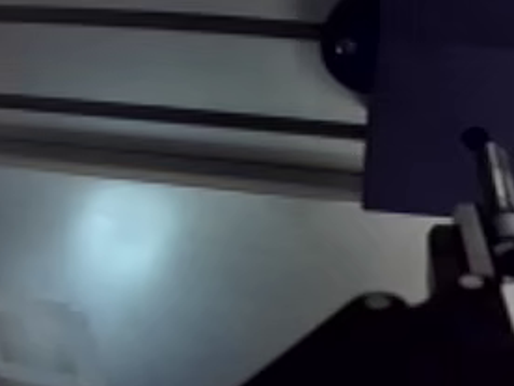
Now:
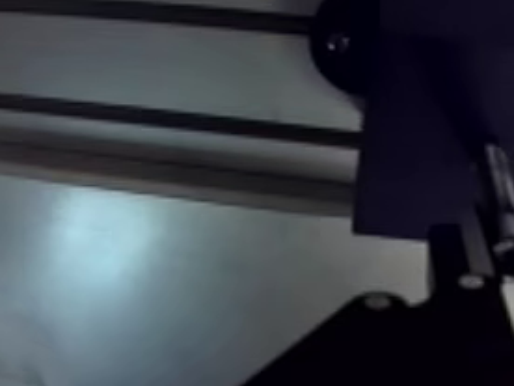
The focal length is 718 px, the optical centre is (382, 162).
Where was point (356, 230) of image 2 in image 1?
[366, 210]
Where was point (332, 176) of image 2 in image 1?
[341, 165]
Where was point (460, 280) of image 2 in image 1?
on the gripper
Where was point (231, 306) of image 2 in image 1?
[251, 288]
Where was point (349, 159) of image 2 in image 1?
[356, 150]
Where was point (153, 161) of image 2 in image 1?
[180, 156]
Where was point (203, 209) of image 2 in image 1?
[226, 198]
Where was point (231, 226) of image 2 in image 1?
[252, 213]
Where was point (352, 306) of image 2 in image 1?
on the gripper
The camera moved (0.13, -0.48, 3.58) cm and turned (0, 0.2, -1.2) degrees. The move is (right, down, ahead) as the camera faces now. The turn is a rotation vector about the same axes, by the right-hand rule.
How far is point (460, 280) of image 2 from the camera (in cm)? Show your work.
In image 1: it moves with the camera, so can't triangulate
Depth by eye ≈ 13.8 cm
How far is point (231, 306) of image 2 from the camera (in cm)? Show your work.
In image 1: (251, 288)
Lens distortion: too large to triangulate
Depth by eye ≈ 34.8 cm
